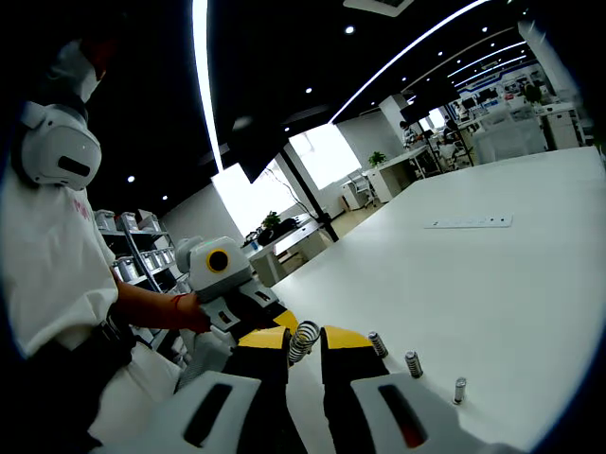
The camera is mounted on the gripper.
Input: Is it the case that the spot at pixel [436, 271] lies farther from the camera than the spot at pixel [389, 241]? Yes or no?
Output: No
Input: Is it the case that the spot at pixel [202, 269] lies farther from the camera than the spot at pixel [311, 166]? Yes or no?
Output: No
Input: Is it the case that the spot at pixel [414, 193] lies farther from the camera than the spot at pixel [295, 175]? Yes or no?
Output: No
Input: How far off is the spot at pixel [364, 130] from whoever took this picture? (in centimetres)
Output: About 534.6 cm from the camera.
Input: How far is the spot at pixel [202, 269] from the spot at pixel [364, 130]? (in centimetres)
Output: It's about 635.7 cm.
